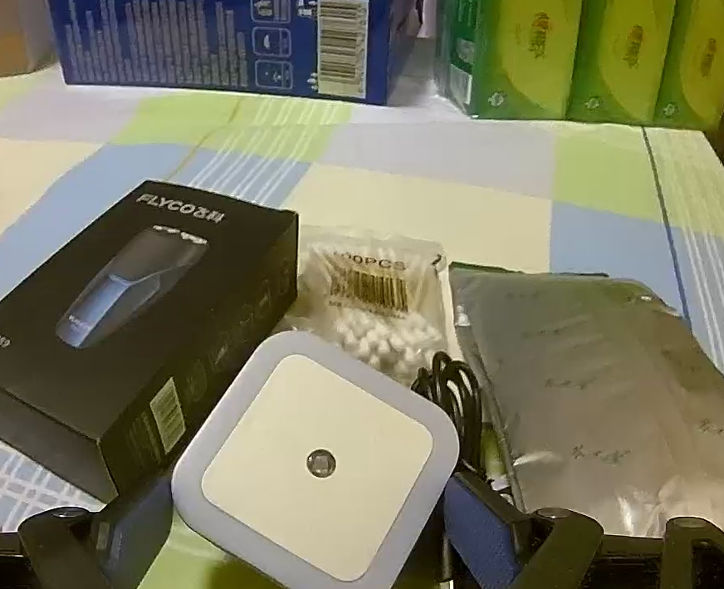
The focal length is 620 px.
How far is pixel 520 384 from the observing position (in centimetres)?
19.3

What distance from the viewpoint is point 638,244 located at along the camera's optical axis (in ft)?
1.081

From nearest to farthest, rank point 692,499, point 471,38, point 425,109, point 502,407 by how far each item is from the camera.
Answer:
1. point 692,499
2. point 502,407
3. point 471,38
4. point 425,109

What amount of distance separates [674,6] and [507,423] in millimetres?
389

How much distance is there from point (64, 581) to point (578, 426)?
0.140m

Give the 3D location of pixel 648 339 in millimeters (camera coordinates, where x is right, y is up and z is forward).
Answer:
(96, -14, 191)

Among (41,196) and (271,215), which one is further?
(41,196)

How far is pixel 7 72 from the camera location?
49.5cm

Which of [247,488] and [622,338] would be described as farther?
[622,338]

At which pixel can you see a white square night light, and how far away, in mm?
(319, 473), 125 mm

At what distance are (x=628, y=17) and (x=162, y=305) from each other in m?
0.390

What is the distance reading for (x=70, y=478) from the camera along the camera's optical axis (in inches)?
7.60

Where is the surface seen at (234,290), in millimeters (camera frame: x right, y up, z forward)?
(-45, 2, 218)

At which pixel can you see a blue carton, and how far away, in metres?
(227, 35), 0.423 metres

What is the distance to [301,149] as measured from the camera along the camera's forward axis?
383 mm

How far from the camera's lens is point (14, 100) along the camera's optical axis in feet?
1.493

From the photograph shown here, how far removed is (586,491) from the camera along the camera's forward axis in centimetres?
14.7

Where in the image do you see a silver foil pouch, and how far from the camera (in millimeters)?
[618,409], 168 millimeters

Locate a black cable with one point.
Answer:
(456, 390)

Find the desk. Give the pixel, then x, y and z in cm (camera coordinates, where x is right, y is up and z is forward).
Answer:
[476,174], at (7.1, 7.3, 37.3)

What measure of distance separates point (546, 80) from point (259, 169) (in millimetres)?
222

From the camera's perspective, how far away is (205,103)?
0.431m
